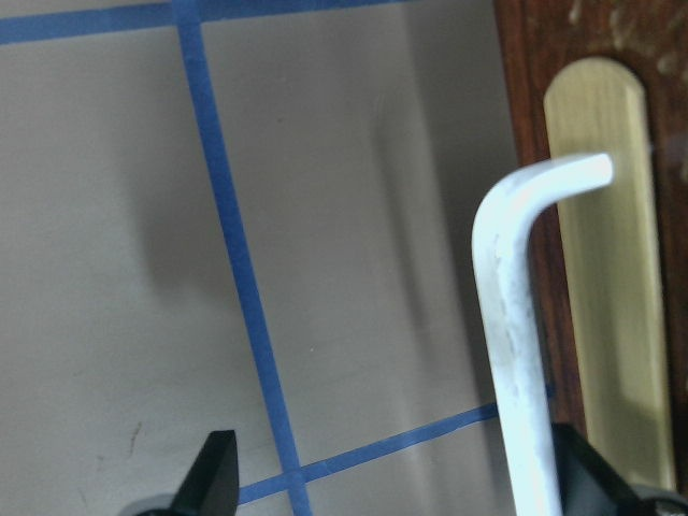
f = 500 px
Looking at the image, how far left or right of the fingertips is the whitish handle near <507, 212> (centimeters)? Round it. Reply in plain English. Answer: That's 3 cm to the right.
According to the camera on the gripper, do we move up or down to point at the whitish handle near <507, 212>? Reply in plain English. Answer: It's up.
